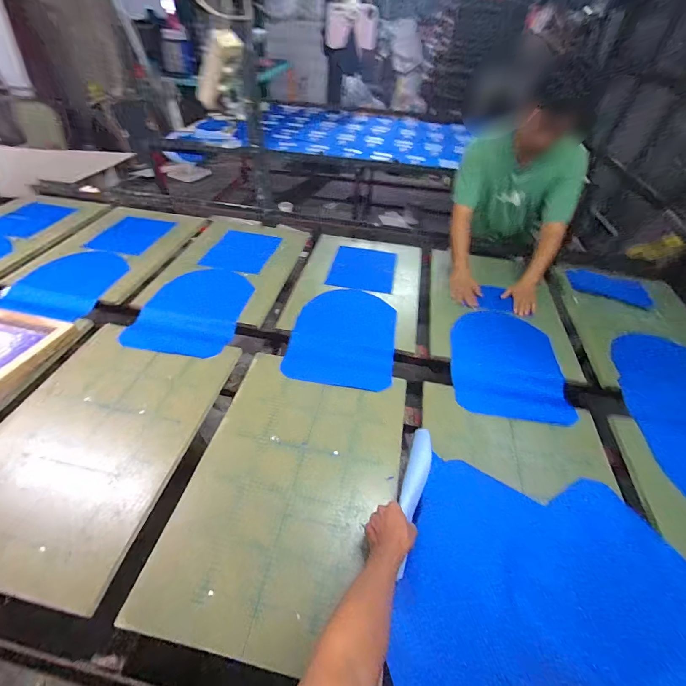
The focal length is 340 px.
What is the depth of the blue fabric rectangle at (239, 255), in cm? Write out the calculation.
Edge pixels: (197, 264), (281, 239)
Actual size ≈ 36.3 cm
Apparent size = √((281 − 197)² + (264 − 239)²) = 88 px
Depth = focal length × actual size / apparent size = 340 × 36.3 / 88 = 140.2 cm
